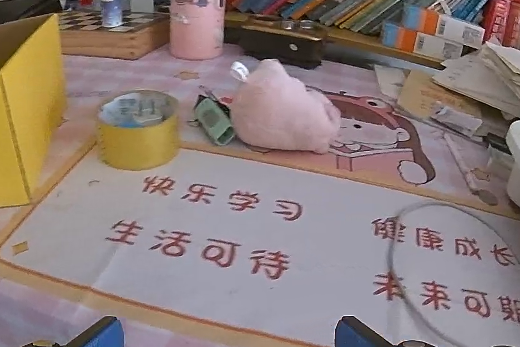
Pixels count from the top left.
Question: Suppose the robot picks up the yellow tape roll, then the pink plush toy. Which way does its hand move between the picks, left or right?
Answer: right

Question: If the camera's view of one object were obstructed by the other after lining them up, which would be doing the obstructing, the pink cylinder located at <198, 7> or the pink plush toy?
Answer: the pink plush toy

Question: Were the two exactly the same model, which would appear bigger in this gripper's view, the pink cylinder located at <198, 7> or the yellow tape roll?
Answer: the yellow tape roll

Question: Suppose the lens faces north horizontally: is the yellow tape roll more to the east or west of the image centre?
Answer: west

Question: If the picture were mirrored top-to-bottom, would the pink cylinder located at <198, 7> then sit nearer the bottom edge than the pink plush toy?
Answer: yes

